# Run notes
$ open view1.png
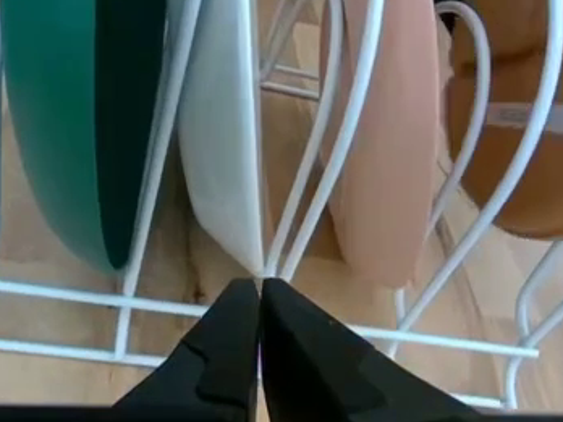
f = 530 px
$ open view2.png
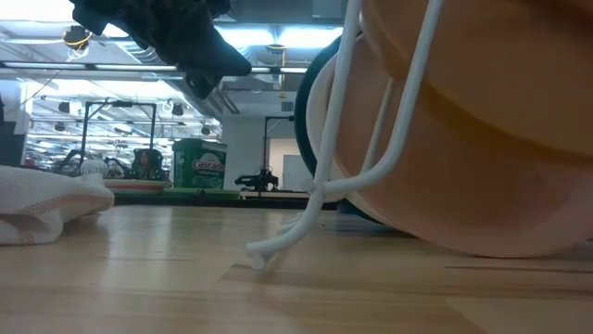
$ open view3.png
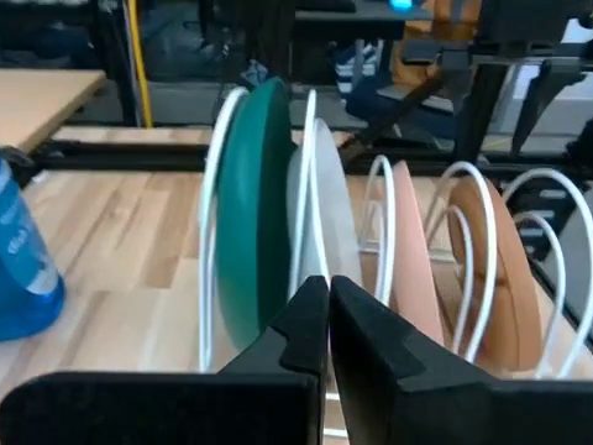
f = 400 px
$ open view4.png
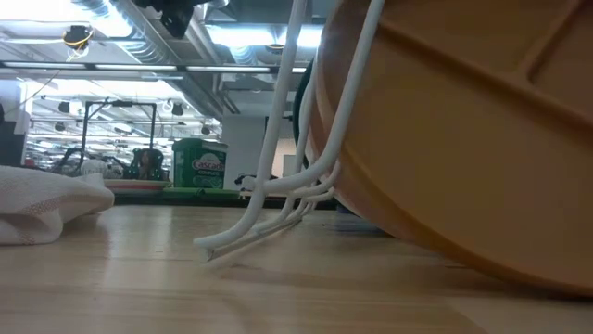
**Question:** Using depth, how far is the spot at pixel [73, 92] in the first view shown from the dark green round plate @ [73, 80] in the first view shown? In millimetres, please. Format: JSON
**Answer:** {"estimate_mm": 4}

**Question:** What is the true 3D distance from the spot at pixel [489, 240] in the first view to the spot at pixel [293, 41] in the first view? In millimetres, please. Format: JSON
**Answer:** {"estimate_mm": 250}

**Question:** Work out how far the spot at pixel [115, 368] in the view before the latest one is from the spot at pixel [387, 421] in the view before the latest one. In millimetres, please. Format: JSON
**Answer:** {"estimate_mm": 386}

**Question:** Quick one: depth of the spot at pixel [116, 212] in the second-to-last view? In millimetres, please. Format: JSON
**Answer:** {"estimate_mm": 588}

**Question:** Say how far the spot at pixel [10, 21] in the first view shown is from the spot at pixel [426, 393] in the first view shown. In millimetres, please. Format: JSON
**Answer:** {"estimate_mm": 142}

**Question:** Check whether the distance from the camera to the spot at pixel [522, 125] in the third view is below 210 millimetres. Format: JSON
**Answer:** {"estimate": false}

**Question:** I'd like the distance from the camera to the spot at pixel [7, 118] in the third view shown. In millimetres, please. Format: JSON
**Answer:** {"estimate_mm": 859}

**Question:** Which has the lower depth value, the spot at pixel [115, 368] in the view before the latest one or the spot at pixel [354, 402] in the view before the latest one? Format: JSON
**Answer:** {"estimate": "spot at pixel [354, 402] in the view before the latest one"}

